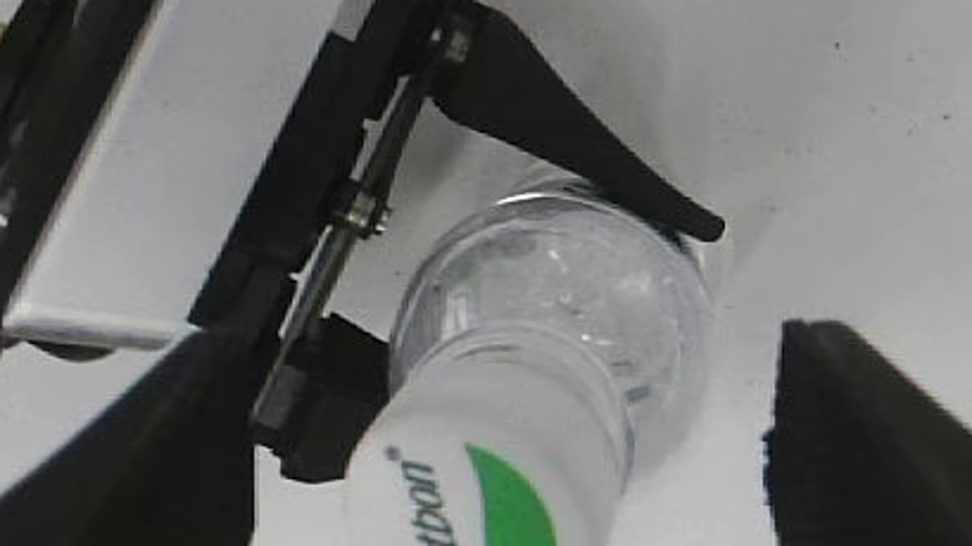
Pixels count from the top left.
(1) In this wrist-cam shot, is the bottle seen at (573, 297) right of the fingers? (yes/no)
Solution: yes
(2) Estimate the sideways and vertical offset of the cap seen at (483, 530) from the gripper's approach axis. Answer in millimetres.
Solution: The alignment correction needed for the cap seen at (483, 530) in the gripper frame is 4 mm left and 22 mm down.
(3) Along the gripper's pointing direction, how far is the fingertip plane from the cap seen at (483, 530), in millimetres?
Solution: The cap seen at (483, 530) is 7 mm ahead.
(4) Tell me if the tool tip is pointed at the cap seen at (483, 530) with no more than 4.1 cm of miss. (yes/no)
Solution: yes
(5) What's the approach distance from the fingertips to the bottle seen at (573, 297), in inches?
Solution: Estimated 2.7 in.
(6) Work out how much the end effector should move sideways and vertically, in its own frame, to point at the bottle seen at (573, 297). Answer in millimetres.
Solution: It's 10 mm right and 27 mm down in the gripper's frame.
